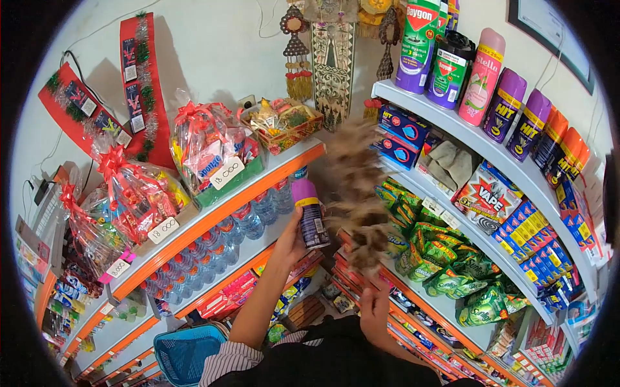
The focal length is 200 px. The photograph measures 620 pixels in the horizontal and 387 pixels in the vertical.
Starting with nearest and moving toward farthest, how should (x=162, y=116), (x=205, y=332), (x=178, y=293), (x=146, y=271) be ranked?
(x=146, y=271) → (x=162, y=116) → (x=178, y=293) → (x=205, y=332)

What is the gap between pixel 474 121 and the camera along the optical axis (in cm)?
26.5

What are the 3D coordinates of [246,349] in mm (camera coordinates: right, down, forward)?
(-124, 271, 264)

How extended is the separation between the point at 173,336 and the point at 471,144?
1323mm

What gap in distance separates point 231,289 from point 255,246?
31.4 centimetres

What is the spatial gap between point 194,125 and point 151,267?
40.7 centimetres

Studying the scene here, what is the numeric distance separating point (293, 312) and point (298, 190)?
145.8cm

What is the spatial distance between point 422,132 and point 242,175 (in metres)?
0.468

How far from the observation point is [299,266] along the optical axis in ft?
4.074

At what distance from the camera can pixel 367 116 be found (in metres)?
0.469

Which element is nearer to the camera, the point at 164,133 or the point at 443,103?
the point at 443,103

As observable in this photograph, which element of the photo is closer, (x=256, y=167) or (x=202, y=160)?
(x=202, y=160)

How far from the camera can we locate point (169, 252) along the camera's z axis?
1.402ft

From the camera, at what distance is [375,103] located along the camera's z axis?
439 mm

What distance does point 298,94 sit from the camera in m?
0.672

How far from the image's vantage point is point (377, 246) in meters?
0.297

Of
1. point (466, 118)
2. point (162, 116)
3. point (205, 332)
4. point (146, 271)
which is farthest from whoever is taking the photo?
point (205, 332)

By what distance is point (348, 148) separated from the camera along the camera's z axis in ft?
1.029

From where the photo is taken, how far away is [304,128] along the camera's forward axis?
21.96 inches

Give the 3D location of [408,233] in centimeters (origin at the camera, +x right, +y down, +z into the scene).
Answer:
(31.6, 11.7, 61.5)

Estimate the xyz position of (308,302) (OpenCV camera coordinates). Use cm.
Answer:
(-5.8, 88.7, 154.1)

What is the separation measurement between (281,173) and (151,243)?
437 millimetres

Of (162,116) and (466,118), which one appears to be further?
(162,116)
